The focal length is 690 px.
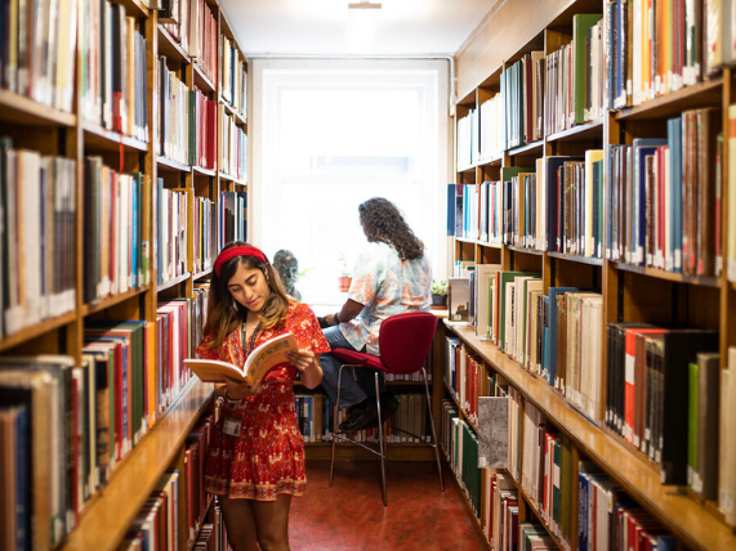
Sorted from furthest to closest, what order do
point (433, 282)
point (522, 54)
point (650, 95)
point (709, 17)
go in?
point (433, 282) > point (522, 54) > point (650, 95) > point (709, 17)

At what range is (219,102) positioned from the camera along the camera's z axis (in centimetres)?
352

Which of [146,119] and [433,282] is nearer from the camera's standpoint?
[146,119]

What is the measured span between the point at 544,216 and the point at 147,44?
156 cm

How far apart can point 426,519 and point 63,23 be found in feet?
10.3

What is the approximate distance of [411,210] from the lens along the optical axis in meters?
5.37

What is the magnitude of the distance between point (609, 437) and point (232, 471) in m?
1.18

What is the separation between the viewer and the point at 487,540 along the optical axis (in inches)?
129

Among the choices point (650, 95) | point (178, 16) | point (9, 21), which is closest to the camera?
point (9, 21)

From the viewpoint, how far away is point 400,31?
445 centimetres

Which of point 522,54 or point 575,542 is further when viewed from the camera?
point 522,54

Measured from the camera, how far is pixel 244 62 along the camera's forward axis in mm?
5014

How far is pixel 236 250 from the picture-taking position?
237cm

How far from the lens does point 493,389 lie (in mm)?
3258

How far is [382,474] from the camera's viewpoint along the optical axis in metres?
3.95

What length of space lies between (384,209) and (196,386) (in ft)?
5.68

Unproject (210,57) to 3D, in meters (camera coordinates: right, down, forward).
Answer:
(-0.77, -1.07, 3.32)

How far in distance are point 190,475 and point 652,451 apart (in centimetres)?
139

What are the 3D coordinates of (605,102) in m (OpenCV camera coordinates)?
(0.72, -0.53, 2.15)

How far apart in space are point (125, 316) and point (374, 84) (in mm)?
3706

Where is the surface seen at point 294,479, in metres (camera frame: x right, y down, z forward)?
(-0.25, 0.69, 2.32)

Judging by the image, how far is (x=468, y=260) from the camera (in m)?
5.08
